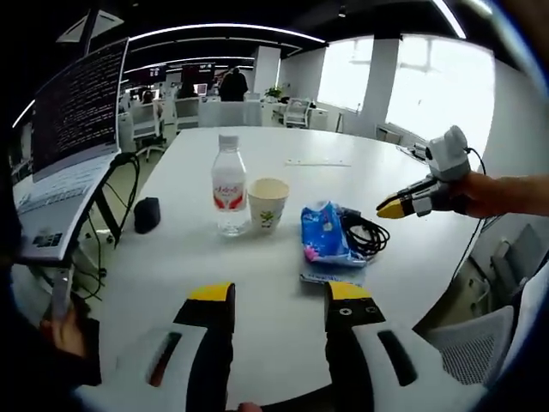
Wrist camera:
Which direction, right or left, would a robot push the black mouse to get it to the paper cup?

right

right or left: where does the black mouse have to go to get to the blue packet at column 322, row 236?

right

Compared with 10 cm, is the paper cup narrower?

yes

